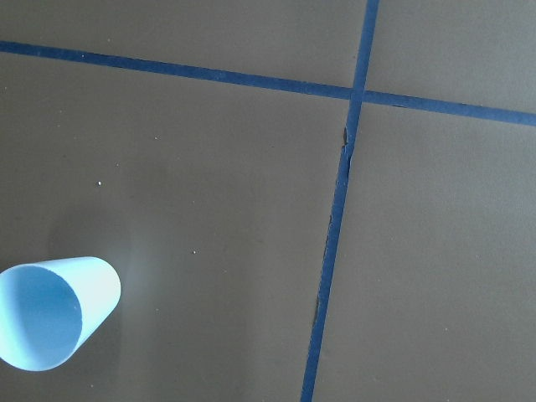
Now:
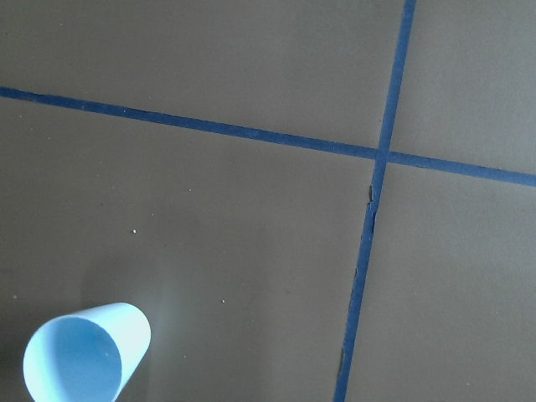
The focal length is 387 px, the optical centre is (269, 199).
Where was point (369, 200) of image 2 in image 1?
[344, 143]
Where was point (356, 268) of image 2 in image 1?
[331, 214]
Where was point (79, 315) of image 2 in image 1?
[37, 264]
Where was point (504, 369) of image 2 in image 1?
[484, 314]
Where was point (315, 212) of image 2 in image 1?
[287, 157]
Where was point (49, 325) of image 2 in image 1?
[8, 273]
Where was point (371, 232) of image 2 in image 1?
[346, 177]
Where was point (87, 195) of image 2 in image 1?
[49, 147]
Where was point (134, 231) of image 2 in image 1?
[99, 183]
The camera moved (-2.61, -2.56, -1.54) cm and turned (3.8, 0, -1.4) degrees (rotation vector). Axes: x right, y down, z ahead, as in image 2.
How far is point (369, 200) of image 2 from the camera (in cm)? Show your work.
In image 1: (344, 143)
Lens distortion: small
With the camera's turn undone = (344, 143) rotated by (-3.8, 0, 1.4) degrees = (344, 171)
Disparity in y = 171 − 200 = -29 px
Pixels from centre = 171 − 199 = -28 px
Depth = (focal length × move down − pixels from centre × move ahead) ÷ disparity = (387 × (-2.56) − (-28) × (-1.54)) ÷ (-29) = (-990.72 − 43.12) ÷ (-29) = -1033.84 ÷ (-29) = 35.6 cm
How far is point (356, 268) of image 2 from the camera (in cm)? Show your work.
In image 1: (331, 214)
Lens distortion: small
With the camera's turn undone = (331, 214) rotated by (-3.8, 0, 1.4) degrees = (331, 241)
Disparity in y = 241 − 268 = -27 px
Pixels from centre = 241 − 199 = 42 px
Depth = (focal length × move down − pixels from centre × move ahead) ÷ disparity = (387 × (-2.56) − 42 × (-1.54)) ÷ (-27) = (-990.72 − (-64.68)) ÷ (-27) = -926.04 ÷ (-27) = 34.3 cm
